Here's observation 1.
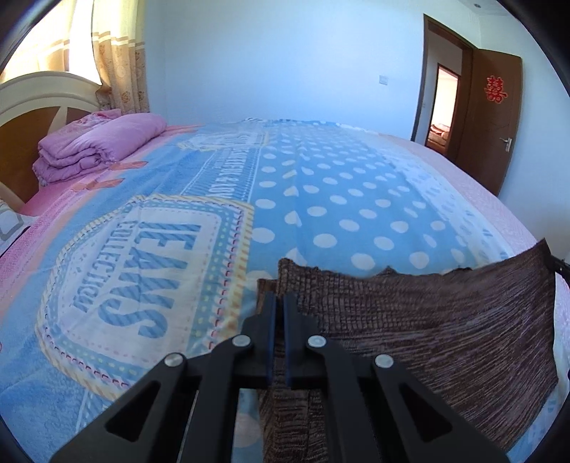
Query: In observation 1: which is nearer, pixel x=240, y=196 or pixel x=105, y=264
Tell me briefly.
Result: Pixel x=105, y=264.
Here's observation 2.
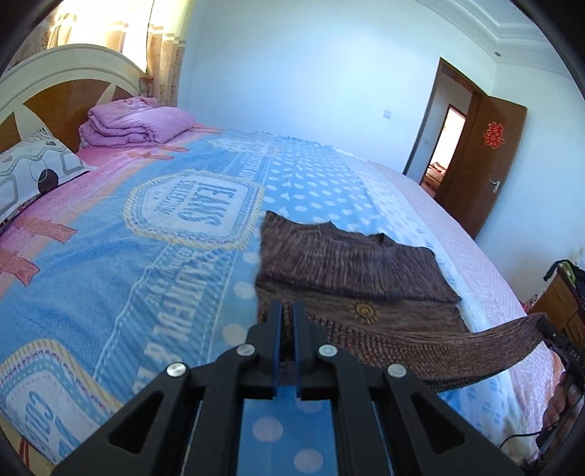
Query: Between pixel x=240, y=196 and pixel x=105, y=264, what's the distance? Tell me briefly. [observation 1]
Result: Best guess: 23.6cm.
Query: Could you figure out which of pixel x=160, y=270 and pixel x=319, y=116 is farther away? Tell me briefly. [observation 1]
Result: The more distant is pixel x=319, y=116.
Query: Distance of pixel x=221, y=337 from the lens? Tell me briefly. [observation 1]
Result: Roughly 17.2cm from the viewpoint.
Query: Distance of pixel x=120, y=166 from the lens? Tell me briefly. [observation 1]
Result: That's 50.1cm.
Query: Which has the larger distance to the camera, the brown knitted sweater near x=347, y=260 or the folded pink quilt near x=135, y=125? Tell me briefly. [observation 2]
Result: The folded pink quilt, it's more distant.
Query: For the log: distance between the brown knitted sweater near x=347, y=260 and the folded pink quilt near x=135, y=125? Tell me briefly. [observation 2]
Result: I'd say 97.2cm.
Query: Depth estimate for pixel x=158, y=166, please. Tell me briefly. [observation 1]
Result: 47.3cm.
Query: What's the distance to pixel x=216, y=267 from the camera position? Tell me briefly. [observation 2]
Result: 33.1cm.
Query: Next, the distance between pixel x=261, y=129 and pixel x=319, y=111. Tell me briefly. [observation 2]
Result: ~61.9cm
